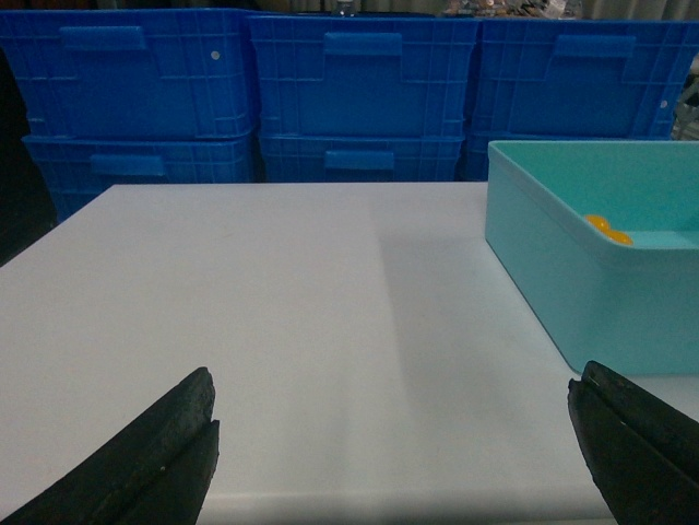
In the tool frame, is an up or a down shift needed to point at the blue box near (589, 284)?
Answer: It's down in the gripper's frame.
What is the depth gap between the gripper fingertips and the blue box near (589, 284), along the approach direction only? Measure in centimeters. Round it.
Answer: Looks like 15 centimeters.
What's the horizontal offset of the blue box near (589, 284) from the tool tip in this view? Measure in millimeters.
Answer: Probably 134 millimeters right.
